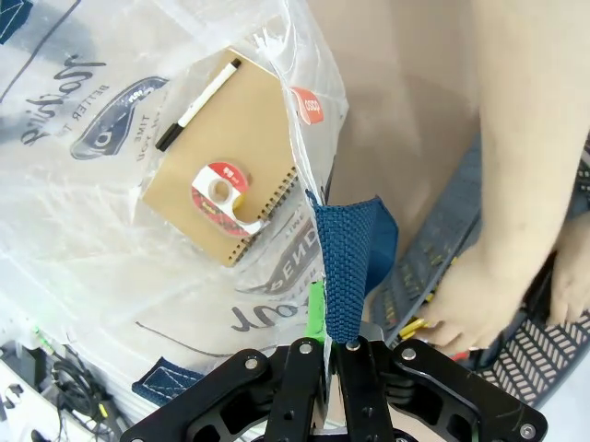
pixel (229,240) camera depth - 36.2 centimetres
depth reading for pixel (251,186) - 34.1 centimetres
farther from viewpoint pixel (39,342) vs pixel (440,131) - Pixel (39,342)
